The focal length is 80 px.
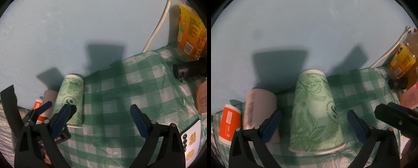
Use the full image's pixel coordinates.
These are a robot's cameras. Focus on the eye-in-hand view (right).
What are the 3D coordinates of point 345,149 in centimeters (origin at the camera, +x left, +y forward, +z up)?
(-7.2, 12.9, -14.1)

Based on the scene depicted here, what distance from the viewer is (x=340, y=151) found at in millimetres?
127

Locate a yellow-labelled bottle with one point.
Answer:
(403,60)

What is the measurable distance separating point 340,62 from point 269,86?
178 mm

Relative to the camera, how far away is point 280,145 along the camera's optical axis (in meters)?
0.135

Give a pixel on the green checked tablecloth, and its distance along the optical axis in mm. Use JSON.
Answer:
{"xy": [359, 90], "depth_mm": 192}

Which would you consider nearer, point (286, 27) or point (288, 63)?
point (286, 27)

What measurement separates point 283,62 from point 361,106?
203 millimetres

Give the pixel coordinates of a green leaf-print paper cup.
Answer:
(314, 113)

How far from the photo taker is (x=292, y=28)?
79 millimetres

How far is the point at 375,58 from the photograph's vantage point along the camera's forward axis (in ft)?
0.595

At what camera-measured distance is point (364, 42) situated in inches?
4.78

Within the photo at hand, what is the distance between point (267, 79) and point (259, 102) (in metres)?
0.053

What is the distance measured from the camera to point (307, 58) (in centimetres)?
13.5

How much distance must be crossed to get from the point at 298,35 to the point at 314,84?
85 millimetres

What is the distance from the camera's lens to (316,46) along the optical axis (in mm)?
115

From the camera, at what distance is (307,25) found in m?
0.080

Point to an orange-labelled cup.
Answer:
(229,124)

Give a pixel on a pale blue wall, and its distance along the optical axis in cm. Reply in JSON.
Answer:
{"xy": [301, 32], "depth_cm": 8.7}

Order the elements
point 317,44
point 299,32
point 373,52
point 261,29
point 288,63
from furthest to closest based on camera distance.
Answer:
1. point 373,52
2. point 288,63
3. point 317,44
4. point 299,32
5. point 261,29

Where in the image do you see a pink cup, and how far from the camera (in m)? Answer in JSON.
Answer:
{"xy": [260, 111], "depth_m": 0.113}

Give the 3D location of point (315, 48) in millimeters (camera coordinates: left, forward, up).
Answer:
(-3, 119, 64)

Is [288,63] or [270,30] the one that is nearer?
[270,30]
